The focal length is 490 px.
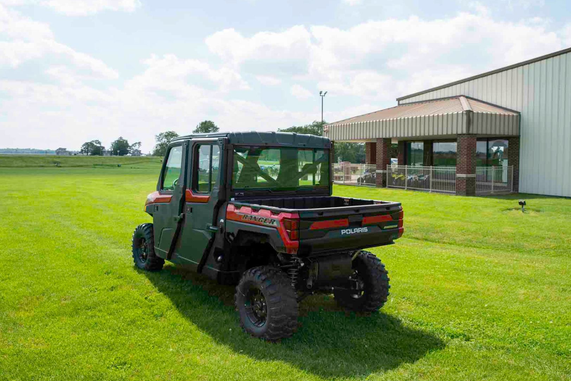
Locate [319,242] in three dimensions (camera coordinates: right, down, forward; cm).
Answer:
(38, 57, 540)

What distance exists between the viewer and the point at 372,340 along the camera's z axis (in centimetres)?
576

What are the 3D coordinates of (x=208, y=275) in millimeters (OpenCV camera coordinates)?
(-1036, 1142, 6643)

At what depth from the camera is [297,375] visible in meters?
4.84

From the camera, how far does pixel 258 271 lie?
5.78m

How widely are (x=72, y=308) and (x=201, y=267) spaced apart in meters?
1.83

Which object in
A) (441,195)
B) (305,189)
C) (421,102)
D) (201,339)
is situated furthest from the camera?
(421,102)

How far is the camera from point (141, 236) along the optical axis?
28.9 feet

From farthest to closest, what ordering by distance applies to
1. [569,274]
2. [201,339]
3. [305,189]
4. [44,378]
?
[569,274] → [305,189] → [201,339] → [44,378]

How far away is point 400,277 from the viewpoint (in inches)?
332

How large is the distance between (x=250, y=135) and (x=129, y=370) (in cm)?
319

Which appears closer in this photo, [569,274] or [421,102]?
[569,274]

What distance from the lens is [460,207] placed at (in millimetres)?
18034

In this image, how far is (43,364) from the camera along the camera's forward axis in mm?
5011

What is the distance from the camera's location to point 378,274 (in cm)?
649

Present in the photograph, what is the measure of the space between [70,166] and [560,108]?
62457 mm

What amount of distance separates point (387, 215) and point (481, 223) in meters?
9.61

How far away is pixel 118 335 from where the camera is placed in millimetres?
5797

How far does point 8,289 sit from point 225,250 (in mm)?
3772

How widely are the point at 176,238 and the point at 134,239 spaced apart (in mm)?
2067

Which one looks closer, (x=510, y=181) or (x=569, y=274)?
(x=569, y=274)

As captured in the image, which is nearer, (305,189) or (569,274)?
(305,189)

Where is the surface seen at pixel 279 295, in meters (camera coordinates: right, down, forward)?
(-0.07, 1.17, 5.53)
